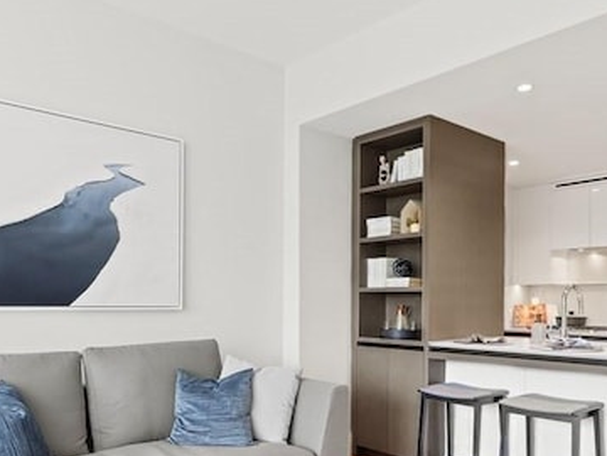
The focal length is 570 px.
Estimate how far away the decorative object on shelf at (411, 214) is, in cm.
405.5
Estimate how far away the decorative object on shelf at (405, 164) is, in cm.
397.9
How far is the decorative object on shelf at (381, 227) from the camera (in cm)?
417.2
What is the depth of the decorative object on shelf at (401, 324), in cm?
423.8
